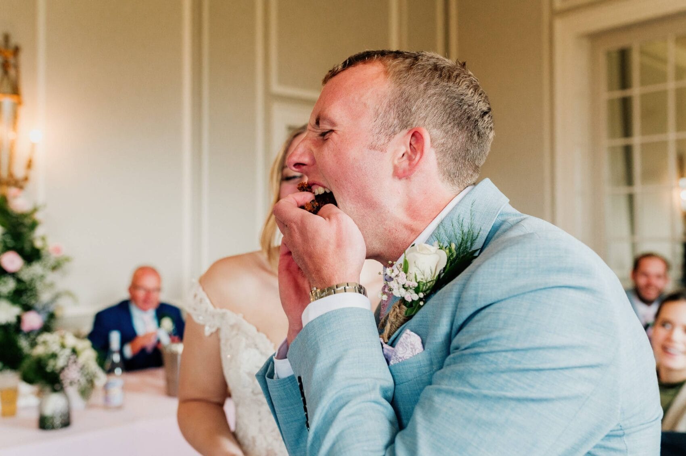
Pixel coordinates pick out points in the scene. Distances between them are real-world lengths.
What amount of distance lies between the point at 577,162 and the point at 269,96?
285cm

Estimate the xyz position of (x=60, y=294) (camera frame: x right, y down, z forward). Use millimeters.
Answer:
(-1966, 467, 4227)

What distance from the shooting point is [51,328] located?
4117 millimetres

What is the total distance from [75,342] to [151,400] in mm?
456

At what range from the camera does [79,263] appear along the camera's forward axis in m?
4.62

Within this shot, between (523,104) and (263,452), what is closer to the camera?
(263,452)

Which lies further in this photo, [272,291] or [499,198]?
[272,291]

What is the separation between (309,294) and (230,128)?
4.42 metres

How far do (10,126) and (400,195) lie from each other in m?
4.17

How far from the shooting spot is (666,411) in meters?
2.58

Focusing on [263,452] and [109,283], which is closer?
[263,452]

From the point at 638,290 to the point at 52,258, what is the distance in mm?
4314

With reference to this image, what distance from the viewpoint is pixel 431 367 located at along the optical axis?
906 millimetres

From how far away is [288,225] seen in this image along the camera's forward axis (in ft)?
3.58

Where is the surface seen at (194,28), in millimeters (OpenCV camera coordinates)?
(-1257, -1689, 5129)

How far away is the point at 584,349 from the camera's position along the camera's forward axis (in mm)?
785

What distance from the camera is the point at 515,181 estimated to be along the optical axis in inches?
229

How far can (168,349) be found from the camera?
9.03 feet

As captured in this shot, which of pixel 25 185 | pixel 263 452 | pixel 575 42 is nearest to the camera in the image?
pixel 263 452

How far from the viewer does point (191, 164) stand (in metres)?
5.12

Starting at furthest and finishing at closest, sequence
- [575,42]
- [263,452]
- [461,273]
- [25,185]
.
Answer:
[575,42] > [25,185] > [263,452] > [461,273]

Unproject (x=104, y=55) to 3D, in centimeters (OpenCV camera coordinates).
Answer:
(-185, -134, 470)

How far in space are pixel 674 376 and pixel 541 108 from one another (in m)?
3.46
